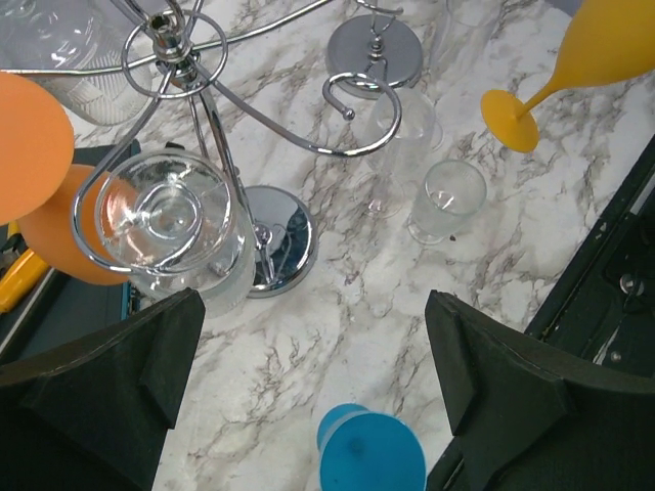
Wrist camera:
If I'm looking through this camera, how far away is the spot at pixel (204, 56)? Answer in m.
0.605m

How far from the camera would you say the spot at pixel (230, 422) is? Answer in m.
0.454m

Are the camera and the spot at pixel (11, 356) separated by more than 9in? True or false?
true

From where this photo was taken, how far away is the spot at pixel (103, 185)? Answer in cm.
16.5cm

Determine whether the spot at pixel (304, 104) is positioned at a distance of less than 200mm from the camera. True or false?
false

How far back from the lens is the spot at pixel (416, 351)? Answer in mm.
486mm

